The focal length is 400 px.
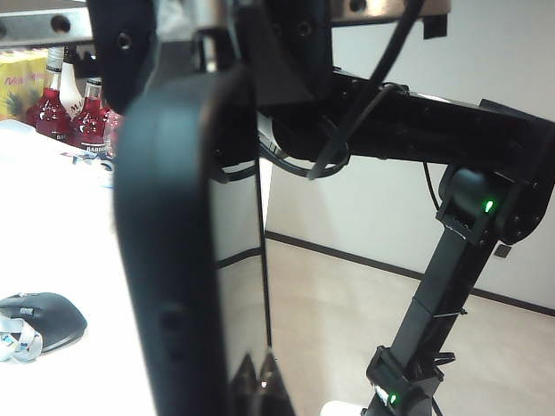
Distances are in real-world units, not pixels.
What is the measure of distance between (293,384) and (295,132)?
152.6 cm

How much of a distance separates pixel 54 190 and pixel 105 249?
5.36 inches

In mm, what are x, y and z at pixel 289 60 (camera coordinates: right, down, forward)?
(3, -43, 118)

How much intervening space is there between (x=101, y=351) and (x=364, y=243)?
2185mm

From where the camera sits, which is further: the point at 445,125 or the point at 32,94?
the point at 32,94

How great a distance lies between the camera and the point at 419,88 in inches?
80.99

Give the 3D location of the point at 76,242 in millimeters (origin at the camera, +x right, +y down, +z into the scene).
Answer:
(-366, 63, 744)

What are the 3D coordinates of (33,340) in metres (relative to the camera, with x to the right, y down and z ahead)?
(-0.301, 0.164, 0.506)

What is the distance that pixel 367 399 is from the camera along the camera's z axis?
1631mm

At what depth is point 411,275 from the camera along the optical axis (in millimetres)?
2652

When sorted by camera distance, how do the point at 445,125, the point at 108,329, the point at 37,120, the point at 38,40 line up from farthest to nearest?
the point at 37,120 > the point at 108,329 > the point at 445,125 > the point at 38,40

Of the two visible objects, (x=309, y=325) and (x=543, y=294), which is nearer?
(x=309, y=325)

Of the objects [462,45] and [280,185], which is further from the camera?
[280,185]

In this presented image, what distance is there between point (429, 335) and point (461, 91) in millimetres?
1914

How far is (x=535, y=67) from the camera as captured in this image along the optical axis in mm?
1963

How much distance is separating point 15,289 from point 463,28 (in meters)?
2.079

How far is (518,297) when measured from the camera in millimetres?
2608

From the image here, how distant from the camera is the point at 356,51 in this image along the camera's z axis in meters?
2.032

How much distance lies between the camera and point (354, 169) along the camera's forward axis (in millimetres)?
2395

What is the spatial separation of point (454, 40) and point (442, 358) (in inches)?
74.93

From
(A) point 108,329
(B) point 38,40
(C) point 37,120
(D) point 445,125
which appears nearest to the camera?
(B) point 38,40

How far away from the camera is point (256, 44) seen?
0.103 meters

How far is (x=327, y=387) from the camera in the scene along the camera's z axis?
5.332ft
